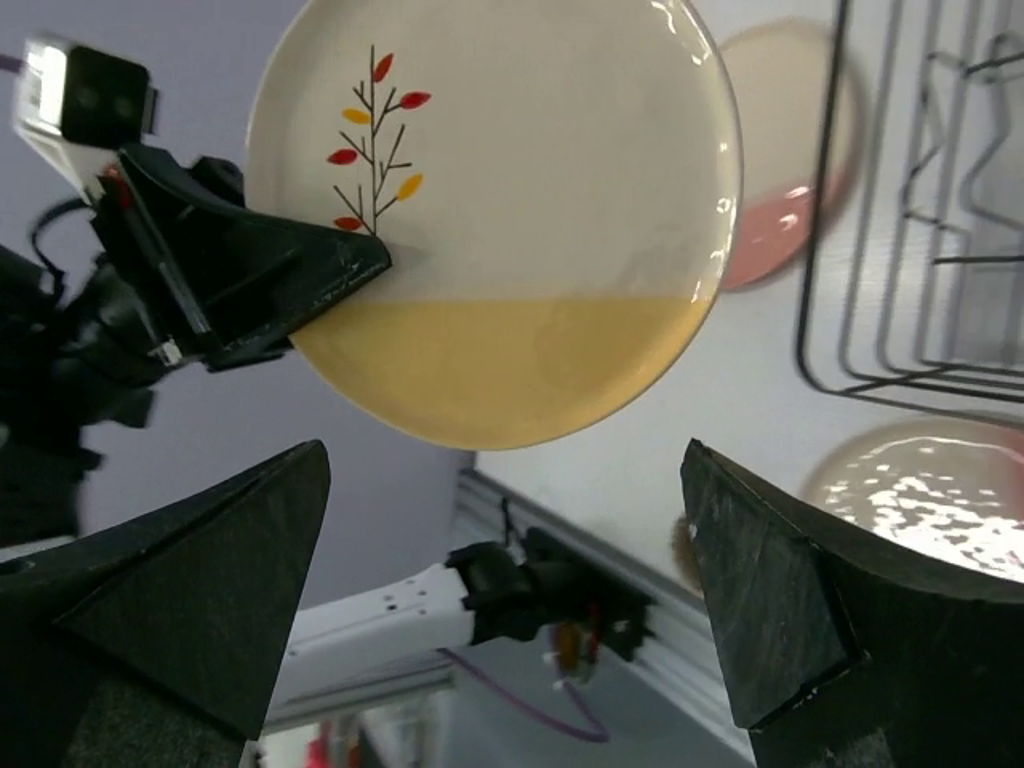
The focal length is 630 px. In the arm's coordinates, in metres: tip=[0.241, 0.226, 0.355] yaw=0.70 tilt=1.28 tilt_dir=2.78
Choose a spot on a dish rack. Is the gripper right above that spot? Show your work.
Dish rack: at (912, 292)
Going straight down, the gripper lands: right of the picture
Offset right in the picture ≈ -0.074 m
Offset up in the picture ≈ 0.103 m
Picture right, in the arm's axes = (cos(yaw), sin(yaw)) = (cos(0.70), sin(0.70)) = (0.765, 0.644)
Picture up, in the arm's axes = (-sin(yaw), cos(yaw)) = (-0.644, 0.765)
Move = offset right × picture right + offset up × picture up = -0.074 × (0.765, 0.644) + 0.103 × (-0.644, 0.765) = (-0.123, 0.031) m
Goal = tip + move = (0.241, 0.226) + (-0.123, 0.031) = (0.118, 0.257) m
Length of the move = √((-0.123)² + 0.031²) = 0.127 m
Lined up (within 0.02 m)? 0.127 ≥ 0.02, so no
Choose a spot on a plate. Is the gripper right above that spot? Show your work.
Plate: at (535, 151)
Going straight down, the gripper lands: right of the picture
Offset right in the picture ≈ -0.061 m
Offset up in the picture ≈ 0.115 m
Picture right, in the arm's axes = (cos(yaw), sin(yaw)) = (cos(0.70), sin(0.70)) = (0.765, 0.644)
Picture up, in the arm's axes = (-sin(yaw), cos(yaw)) = (-0.644, 0.765)
Move = offset right × picture right + offset up × picture up = -0.061 × (0.765, 0.644) + 0.115 × (-0.644, 0.765) = (-0.121, 0.049) m
Goal = tip + move = (0.241, 0.226) + (-0.121, 0.049) = (0.120, 0.275) m
Length of the move = √((-0.121)² + 0.049²) = 0.131 m
Lined up (within 0.02 m)? 0.131 ≥ 0.02, so no
